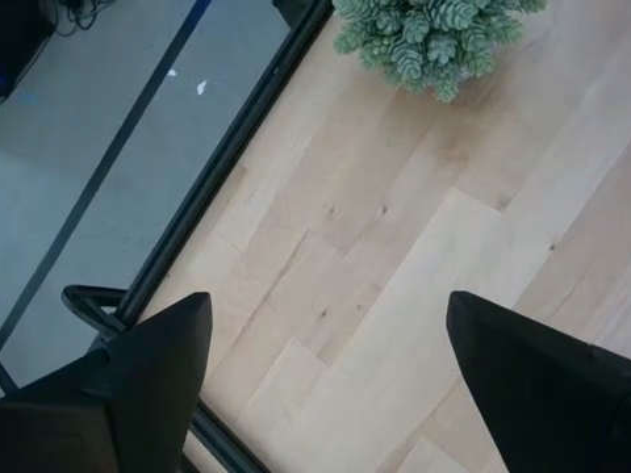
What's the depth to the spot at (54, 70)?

1.951 meters

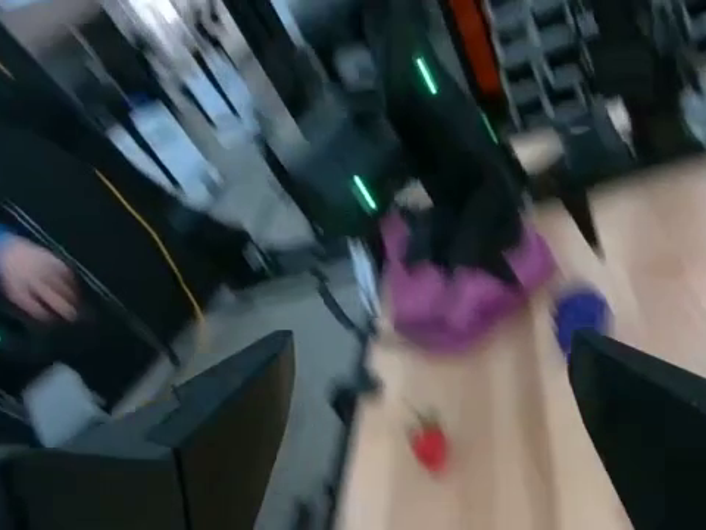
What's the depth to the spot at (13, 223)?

1.985 meters

